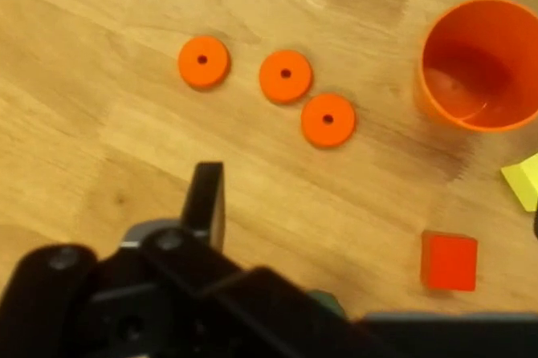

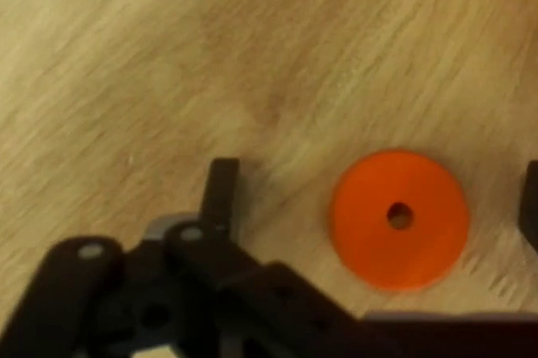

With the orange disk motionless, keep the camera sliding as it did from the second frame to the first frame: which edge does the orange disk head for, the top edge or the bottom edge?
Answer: the top edge
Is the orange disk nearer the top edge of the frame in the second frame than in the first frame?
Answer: no
